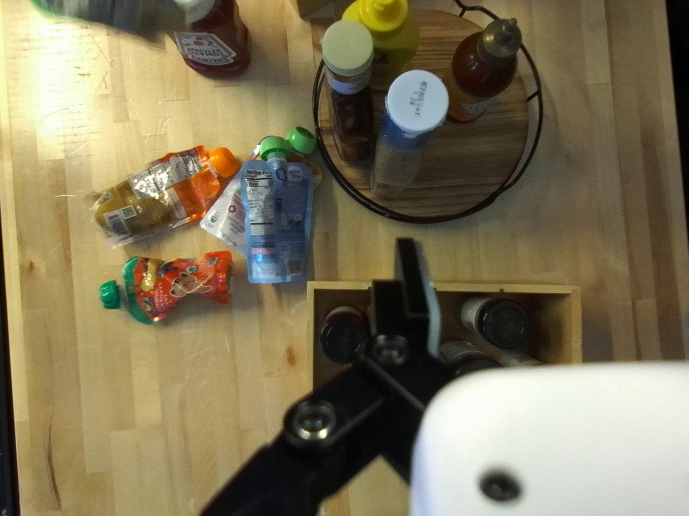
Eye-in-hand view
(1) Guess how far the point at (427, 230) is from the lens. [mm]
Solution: 561 mm
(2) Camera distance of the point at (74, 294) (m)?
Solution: 0.558 m
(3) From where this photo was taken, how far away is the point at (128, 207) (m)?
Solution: 0.529 m
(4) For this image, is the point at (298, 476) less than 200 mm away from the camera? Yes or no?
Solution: yes
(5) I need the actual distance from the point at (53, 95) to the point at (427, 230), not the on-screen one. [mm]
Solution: 440 mm
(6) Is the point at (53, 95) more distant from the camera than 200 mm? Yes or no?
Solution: yes
